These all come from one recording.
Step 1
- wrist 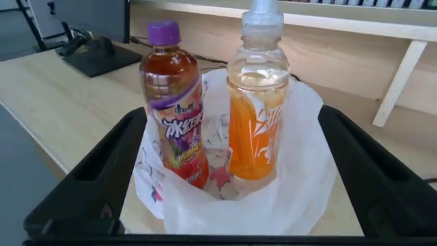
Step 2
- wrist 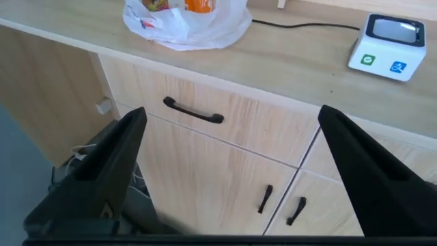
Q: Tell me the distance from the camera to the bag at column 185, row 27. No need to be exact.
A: 337 mm.
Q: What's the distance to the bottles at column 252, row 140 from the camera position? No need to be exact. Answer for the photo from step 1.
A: 261 mm.
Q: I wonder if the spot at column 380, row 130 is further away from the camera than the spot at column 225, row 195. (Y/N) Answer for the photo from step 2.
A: N.
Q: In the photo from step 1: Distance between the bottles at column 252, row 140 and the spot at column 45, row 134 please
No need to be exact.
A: 413 mm.
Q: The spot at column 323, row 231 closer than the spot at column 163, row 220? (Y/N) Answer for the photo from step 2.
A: Y.
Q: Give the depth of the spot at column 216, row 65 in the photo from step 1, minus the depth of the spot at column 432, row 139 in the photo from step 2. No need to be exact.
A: 331 mm.
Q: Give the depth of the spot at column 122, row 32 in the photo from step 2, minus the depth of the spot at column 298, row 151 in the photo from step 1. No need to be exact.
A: 195 mm.
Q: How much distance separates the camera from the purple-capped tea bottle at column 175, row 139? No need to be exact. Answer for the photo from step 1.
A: 245 mm.
